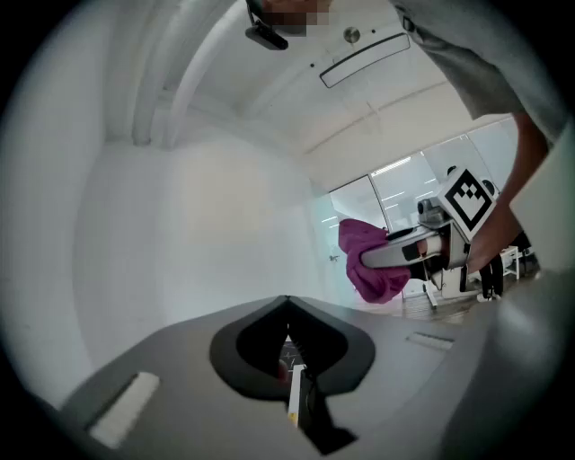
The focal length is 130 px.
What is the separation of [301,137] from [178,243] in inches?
104.41

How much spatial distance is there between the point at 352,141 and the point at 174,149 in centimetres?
286.2

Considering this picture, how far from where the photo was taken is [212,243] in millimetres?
868

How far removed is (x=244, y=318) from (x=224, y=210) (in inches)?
41.67

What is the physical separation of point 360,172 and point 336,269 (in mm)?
1938

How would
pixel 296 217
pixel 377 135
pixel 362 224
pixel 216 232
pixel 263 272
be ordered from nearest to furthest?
pixel 362 224, pixel 216 232, pixel 263 272, pixel 296 217, pixel 377 135

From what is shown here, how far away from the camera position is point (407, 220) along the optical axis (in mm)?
2133

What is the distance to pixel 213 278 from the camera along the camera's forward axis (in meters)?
0.804

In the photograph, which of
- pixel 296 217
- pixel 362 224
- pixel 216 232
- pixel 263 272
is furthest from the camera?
pixel 296 217

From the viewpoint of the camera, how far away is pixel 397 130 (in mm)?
1819

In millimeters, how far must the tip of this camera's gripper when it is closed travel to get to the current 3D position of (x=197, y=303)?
892

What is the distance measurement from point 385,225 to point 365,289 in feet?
9.675

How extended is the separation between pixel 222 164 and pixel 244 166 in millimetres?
250

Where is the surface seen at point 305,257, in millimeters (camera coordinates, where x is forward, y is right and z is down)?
(1573, 219, 323)

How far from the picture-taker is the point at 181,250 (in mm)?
709

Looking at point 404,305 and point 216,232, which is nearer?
point 216,232

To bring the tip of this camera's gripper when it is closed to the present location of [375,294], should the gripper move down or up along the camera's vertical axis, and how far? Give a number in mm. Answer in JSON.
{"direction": "down", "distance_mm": 36}

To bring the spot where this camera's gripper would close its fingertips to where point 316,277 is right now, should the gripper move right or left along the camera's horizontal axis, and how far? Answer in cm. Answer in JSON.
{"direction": "right", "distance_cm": 36.0}

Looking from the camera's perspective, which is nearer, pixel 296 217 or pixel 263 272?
pixel 263 272

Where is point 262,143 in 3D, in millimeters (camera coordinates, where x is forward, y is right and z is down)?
(1607, -328, -1162)

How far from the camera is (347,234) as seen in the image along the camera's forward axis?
0.200 m

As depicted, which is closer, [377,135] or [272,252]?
[272,252]

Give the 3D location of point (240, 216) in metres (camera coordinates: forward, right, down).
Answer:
(1.090, -0.393, -0.111)

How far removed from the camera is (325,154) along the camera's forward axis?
2543 mm

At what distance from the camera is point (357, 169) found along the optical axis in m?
2.411

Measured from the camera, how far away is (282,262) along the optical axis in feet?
4.243

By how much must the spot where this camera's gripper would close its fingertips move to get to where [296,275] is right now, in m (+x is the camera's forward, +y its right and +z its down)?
(1.267, 0.082, 0.422)
